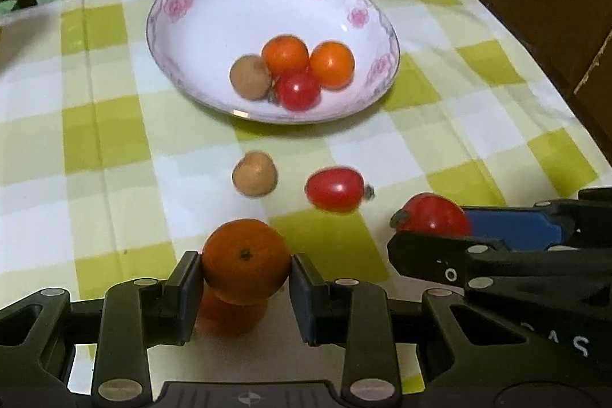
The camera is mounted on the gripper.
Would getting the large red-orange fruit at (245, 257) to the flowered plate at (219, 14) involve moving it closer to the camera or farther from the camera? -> farther
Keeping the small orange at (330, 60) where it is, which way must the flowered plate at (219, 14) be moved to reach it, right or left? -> right
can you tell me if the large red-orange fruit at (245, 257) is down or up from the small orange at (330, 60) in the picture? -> down
